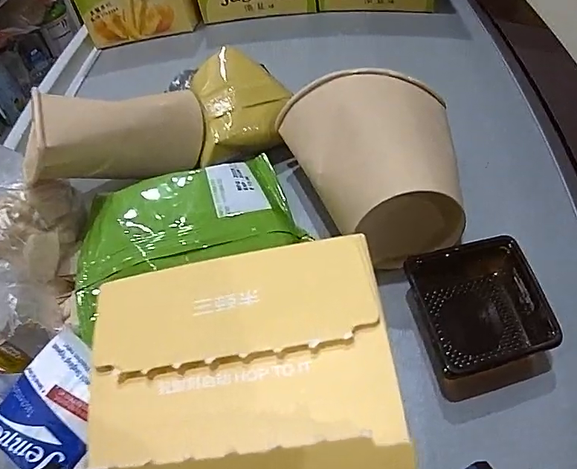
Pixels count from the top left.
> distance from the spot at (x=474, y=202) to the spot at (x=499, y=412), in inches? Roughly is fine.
4 inches.
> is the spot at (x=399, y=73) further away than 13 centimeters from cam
Yes.
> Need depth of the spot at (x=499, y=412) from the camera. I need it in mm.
162 millimeters.
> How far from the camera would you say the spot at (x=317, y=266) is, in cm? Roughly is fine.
11 centimeters.
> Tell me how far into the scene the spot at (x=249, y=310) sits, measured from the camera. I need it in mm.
105 millimeters.
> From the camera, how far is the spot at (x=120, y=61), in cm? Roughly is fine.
38 centimeters.
